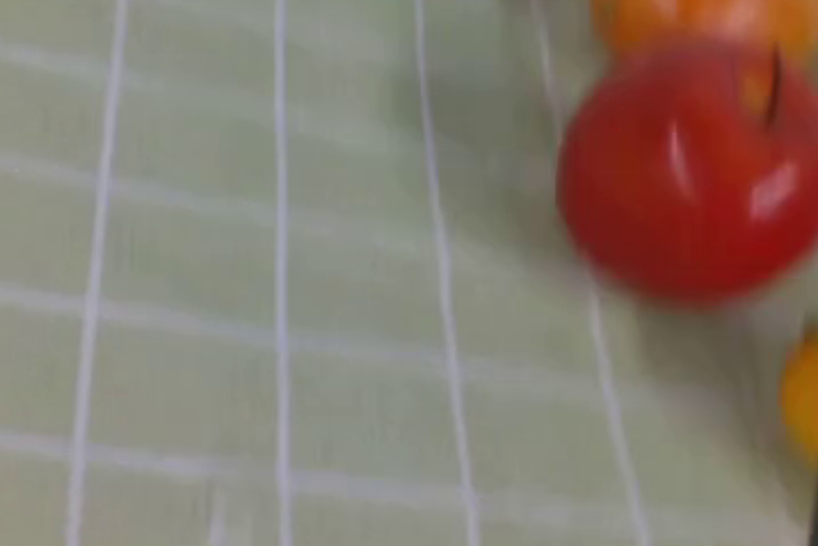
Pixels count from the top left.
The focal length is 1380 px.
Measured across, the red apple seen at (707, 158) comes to 78 mm.
